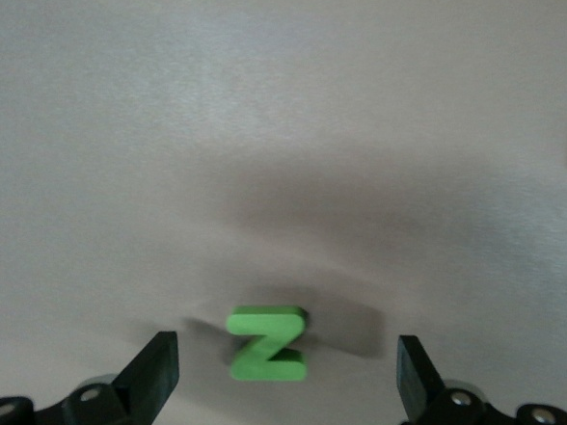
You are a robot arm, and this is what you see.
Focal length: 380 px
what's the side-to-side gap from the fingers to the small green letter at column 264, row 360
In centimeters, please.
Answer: left 0.9 centimeters
